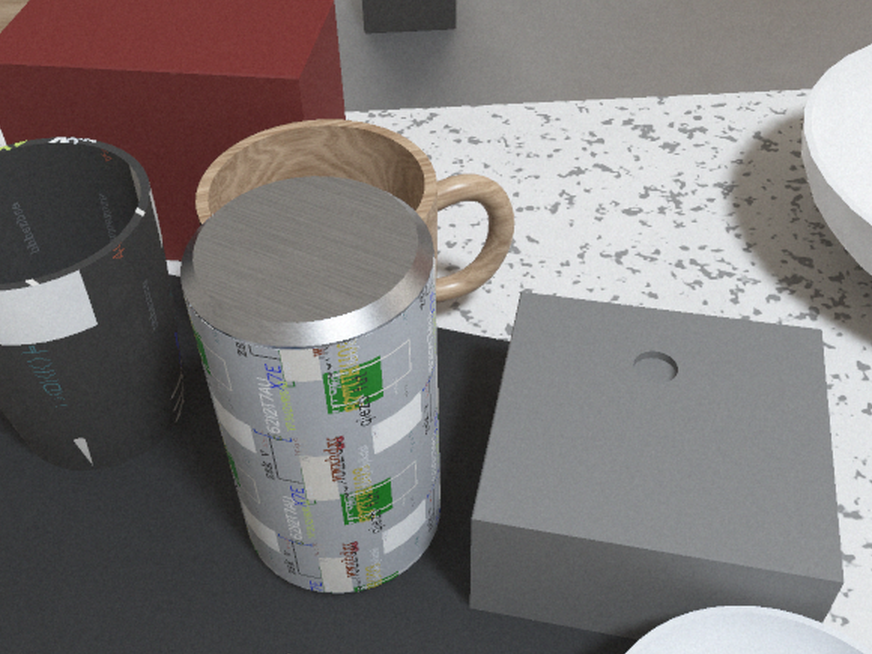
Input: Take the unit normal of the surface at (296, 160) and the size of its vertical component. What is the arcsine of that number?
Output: 0 degrees
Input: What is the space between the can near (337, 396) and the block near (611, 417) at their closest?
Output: 0.6 in
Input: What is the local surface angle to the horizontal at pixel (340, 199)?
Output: 0 degrees
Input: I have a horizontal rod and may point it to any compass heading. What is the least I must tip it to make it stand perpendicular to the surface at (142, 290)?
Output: 3 degrees
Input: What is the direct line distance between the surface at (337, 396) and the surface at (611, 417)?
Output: 3.8 in
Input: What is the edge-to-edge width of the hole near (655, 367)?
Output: 0.6 in
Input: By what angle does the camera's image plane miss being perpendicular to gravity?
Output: 45 degrees
